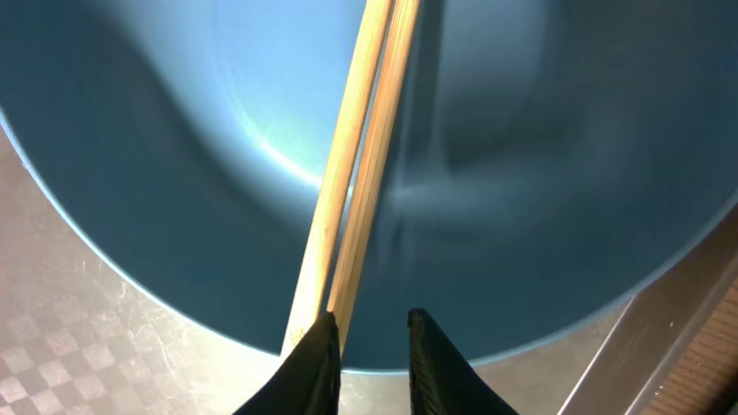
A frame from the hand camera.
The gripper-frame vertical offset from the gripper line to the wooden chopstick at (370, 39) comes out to 70 mm up.
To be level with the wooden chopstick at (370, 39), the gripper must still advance 35 mm.
